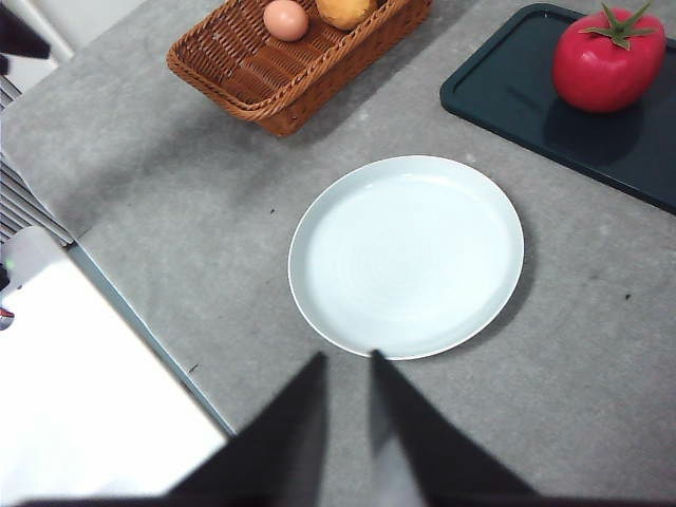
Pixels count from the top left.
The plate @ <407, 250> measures 184 millimetres across.
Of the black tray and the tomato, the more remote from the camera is the black tray.
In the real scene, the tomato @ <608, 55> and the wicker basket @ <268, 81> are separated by 346 millimetres, point to point.
